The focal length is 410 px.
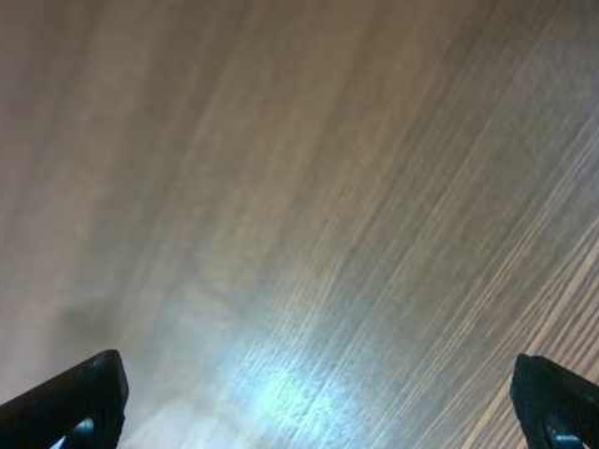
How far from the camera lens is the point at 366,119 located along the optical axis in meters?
0.249

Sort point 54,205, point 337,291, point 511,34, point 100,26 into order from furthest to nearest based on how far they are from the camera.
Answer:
point 54,205 → point 100,26 → point 337,291 → point 511,34

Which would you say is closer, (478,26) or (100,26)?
(478,26)

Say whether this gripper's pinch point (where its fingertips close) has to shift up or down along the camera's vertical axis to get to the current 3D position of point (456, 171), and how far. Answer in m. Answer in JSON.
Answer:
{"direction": "up", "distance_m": 0.066}

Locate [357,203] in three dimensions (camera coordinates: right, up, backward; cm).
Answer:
(3.7, 1.3, -25.6)

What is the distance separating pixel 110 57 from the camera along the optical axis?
31.6 cm

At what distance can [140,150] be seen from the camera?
31.4 centimetres

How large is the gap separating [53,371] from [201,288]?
0.580ft

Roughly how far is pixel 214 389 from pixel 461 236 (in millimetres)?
212

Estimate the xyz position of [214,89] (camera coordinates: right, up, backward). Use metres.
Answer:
(-0.059, 0.094, -0.286)

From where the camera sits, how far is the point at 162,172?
1.011 ft

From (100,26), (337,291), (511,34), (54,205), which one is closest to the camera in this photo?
(511,34)

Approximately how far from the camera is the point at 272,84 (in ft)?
0.886

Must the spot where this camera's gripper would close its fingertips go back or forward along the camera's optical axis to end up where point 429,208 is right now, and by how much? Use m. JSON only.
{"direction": "forward", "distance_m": 0.146}

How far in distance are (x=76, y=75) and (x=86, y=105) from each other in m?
0.025

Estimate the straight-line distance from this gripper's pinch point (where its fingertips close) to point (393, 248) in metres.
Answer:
0.166

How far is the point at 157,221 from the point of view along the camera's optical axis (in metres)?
0.314

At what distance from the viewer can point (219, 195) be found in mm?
292

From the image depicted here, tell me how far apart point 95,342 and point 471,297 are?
0.299 meters

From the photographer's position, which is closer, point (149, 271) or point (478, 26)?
point (478, 26)

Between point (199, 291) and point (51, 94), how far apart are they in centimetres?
20.3

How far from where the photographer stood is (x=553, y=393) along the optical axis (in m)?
0.076

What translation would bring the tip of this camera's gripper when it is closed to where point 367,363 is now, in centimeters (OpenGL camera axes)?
(3.8, -5.7, -16.9)

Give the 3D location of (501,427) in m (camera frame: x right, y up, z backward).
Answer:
(0.123, -0.123, -0.236)

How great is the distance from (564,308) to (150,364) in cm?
29.7

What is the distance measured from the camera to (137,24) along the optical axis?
0.999 feet
